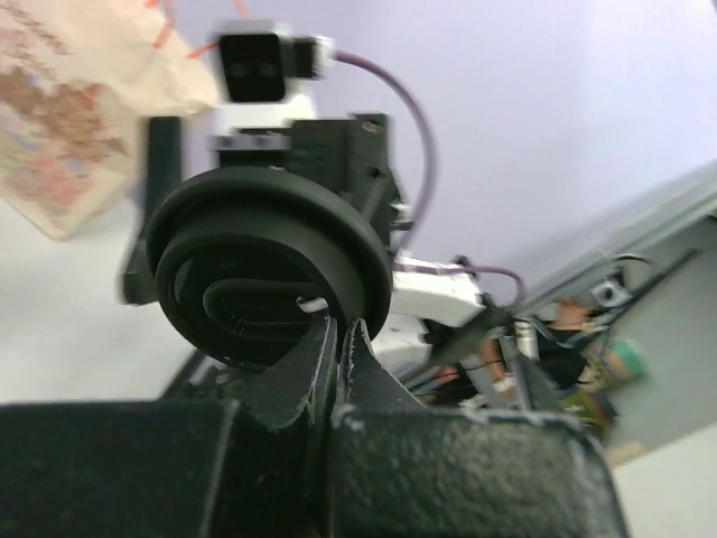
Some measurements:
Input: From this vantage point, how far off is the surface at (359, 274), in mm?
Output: roughly 144mm
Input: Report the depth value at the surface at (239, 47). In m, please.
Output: roughly 0.255m
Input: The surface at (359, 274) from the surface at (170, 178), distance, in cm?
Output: roughly 14.4cm
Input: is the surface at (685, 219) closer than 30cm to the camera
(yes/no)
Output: no
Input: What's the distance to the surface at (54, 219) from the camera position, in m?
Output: roughly 0.548m
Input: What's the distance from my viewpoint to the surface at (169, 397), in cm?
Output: roughly 56.7cm
